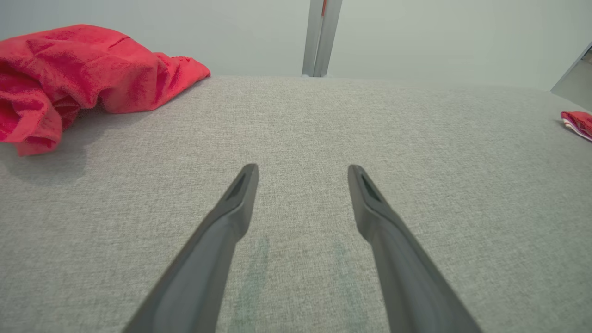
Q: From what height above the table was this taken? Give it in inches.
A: 5.4
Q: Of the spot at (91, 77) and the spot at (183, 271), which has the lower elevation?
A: spot at (91, 77)
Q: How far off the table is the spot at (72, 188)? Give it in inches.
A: 0.0
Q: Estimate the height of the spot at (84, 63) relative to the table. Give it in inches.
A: 2.3
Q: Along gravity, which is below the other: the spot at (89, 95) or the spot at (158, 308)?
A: spot at (89, 95)
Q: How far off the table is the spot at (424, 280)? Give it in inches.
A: 3.2
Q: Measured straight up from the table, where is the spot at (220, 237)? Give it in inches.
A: 2.8
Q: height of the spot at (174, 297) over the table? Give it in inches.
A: 2.9
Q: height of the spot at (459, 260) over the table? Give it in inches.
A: 0.0
